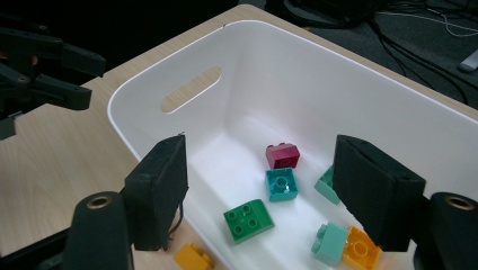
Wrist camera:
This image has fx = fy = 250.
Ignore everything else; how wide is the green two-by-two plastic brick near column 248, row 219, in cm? 4.4 centimetres
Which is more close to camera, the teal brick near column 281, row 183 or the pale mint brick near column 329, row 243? the pale mint brick
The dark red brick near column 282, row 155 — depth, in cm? 28.6 centimetres
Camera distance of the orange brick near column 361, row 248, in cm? 23.5 centimetres
